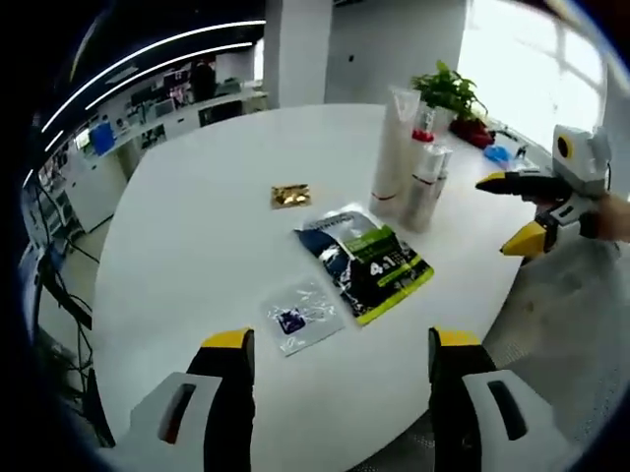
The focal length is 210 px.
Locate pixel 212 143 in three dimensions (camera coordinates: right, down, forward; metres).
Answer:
(-0.402, -0.324, 0.538)

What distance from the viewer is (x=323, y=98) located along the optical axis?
7.967ft

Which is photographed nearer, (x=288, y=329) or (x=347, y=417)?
(x=347, y=417)

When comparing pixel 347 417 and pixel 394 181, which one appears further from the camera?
pixel 394 181

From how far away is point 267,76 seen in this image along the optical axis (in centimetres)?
198.9

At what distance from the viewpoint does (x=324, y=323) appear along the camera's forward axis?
0.190 meters

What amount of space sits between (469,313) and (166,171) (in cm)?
71.3

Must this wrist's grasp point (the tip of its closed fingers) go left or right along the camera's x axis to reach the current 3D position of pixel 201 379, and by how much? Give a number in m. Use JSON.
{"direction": "left", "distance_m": 0.051}

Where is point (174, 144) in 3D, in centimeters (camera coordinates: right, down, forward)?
(-65.3, -40.0, 58.8)

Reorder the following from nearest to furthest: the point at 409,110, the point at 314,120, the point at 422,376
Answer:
the point at 422,376 < the point at 409,110 < the point at 314,120

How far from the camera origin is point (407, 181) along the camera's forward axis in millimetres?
261

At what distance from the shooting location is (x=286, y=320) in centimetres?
18.9

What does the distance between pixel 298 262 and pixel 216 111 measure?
2959 millimetres

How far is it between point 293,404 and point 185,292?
0.172 m

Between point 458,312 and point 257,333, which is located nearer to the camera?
point 257,333

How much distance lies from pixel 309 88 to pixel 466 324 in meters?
2.966

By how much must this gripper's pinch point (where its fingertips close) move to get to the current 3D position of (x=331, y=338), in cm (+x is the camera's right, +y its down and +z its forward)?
(-0.1, 3.9, 5.5)

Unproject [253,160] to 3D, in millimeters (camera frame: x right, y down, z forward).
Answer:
(-187, -186, 425)

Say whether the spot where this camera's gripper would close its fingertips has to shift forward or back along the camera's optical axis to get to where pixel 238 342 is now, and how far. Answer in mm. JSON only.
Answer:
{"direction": "back", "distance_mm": 35}

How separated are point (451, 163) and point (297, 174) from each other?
44.4 centimetres

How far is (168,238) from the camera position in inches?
9.76

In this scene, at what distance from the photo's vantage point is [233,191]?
0.337 meters

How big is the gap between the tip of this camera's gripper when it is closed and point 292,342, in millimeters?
74

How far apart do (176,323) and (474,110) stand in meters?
1.320

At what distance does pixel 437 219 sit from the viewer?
1.030 feet

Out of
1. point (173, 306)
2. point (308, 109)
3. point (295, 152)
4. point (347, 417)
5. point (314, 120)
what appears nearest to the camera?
point (347, 417)

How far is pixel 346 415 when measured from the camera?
0.422ft
